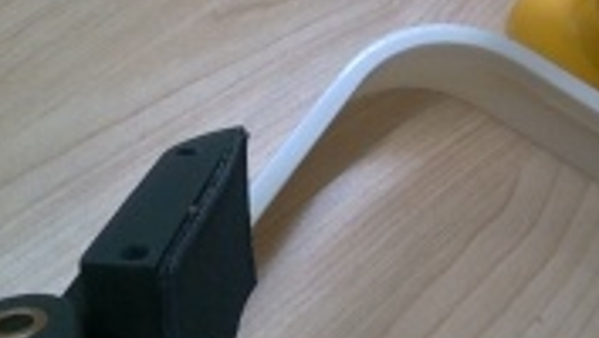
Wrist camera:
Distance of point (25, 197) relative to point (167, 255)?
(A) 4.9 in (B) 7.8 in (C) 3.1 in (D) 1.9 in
(A)
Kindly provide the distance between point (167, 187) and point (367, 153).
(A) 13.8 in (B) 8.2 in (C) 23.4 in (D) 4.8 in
(D)
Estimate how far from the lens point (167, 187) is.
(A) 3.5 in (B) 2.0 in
(A)
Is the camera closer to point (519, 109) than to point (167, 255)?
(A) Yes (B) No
(B)
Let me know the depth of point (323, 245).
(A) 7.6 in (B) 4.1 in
(A)
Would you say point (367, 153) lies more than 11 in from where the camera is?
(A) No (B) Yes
(A)
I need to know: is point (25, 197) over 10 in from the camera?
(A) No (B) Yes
(A)
